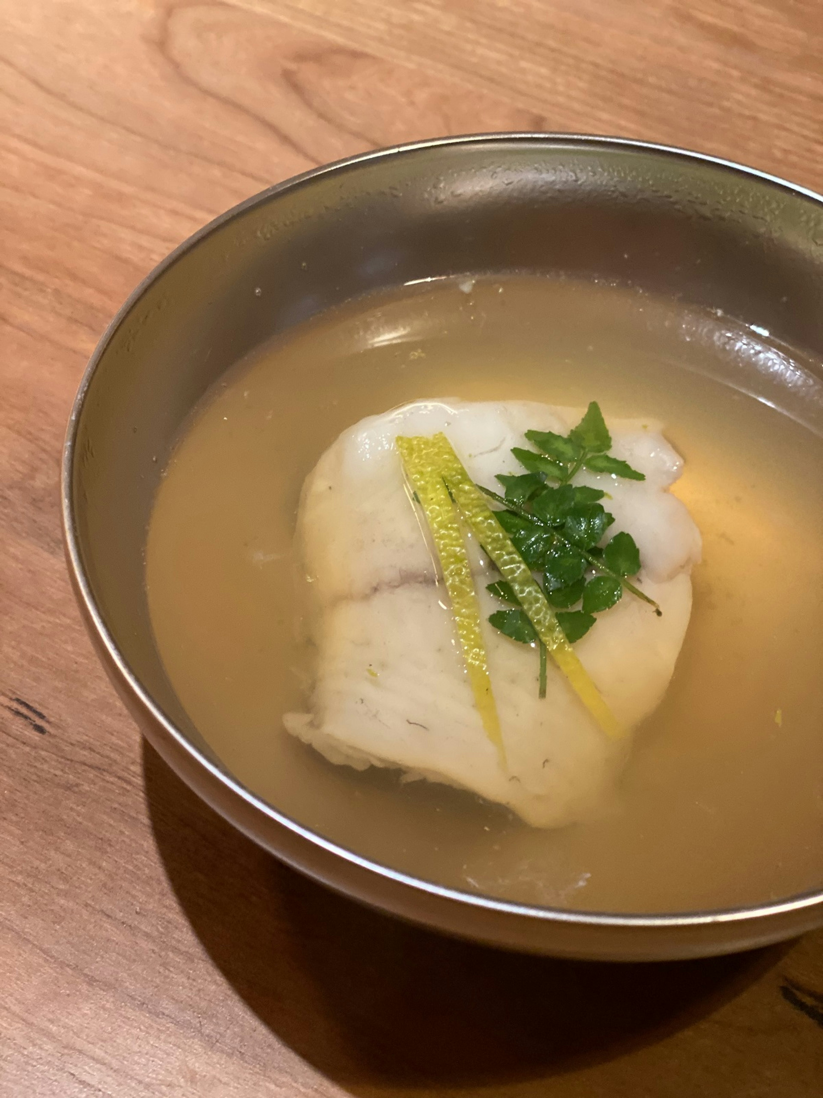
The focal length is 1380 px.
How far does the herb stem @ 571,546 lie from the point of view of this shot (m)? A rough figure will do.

Around 0.19 meters.

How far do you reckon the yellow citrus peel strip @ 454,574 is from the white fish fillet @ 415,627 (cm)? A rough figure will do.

Around 1 centimeter.

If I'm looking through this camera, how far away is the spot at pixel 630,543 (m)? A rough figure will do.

Around 0.19 meters.

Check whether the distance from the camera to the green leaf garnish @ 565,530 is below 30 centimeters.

Yes.

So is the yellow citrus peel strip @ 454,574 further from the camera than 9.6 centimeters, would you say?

Yes.

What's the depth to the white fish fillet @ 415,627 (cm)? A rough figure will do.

Around 19 centimeters.

